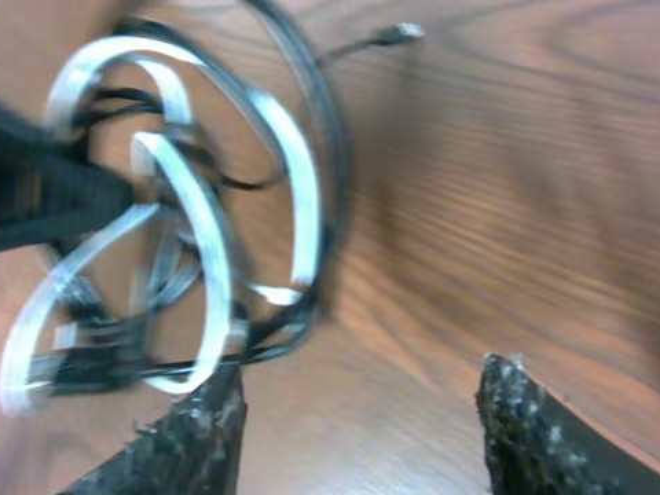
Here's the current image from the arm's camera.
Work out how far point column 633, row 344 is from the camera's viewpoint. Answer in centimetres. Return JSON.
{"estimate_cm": 19.8}
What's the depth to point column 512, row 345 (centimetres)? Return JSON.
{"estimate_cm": 22.6}
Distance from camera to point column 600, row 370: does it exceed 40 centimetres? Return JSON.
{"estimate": false}
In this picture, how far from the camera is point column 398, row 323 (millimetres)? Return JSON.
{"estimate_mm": 266}
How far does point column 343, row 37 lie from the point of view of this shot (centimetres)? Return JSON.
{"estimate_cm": 42.6}
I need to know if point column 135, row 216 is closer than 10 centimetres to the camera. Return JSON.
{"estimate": false}
